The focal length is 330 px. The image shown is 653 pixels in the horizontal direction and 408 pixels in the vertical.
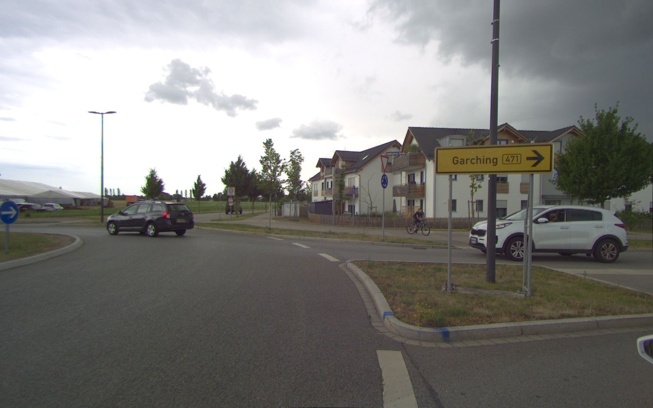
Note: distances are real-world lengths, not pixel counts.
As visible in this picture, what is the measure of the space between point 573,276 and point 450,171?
11.7 ft

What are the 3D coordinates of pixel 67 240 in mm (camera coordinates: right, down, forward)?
(-8614, 1076, 11018)

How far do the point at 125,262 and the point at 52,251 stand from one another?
8.67 ft

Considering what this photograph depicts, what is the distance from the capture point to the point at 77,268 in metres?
6.86

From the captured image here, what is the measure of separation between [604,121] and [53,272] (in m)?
23.8

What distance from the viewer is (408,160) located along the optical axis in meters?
33.9

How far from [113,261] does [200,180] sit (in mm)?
51962

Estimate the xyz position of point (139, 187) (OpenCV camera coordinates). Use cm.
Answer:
(-2430, -237, 4301)

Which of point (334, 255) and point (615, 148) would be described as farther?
point (615, 148)

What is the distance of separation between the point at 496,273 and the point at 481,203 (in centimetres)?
2788

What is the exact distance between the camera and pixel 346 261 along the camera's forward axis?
26.4 feet

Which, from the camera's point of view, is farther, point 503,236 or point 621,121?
point 621,121

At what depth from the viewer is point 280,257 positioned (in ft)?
29.3

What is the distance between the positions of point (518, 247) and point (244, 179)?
1241 inches

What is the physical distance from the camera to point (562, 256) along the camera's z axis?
1040 cm

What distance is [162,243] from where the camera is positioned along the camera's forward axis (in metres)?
11.3

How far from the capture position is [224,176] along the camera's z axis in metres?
37.2

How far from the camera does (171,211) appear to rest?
14.1 m

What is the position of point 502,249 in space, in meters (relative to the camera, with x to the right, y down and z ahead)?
(5.21, 1.23, 10.04)

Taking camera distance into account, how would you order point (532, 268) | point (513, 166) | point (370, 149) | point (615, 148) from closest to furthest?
point (513, 166) < point (532, 268) < point (615, 148) < point (370, 149)

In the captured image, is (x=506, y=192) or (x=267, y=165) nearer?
(x=267, y=165)

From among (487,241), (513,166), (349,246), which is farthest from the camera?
(349,246)

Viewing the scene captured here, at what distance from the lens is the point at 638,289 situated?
5.82 m
